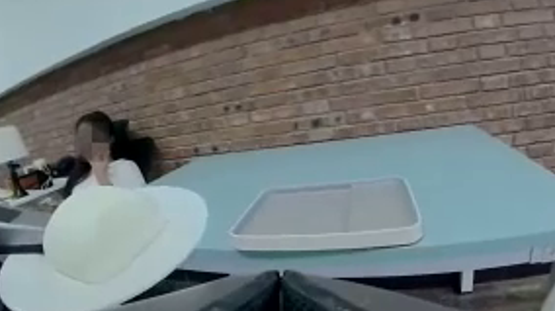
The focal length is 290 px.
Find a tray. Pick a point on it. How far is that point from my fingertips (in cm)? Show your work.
Where the fingertips would meet: pixel (266, 265), depth ≈ 10.7 cm
Tray: pixel (370, 212), depth ≈ 50.1 cm
Forward = object depth - fingertip depth = 50.1 - 10.7 = 39.4 cm
Right of the fingertips ≈ 15.8 cm
Down from the fingertips ≈ 9.9 cm
Distance = sqrt(forward^2 + right^2 + down^2) = sqrt(39.4^2 + 15.8^2 + 9.9^2) = 43.6 cm
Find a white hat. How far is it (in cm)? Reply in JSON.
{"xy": [36, 288], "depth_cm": 13.8}
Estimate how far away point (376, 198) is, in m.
0.56
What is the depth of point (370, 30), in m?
1.14
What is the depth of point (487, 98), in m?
1.04
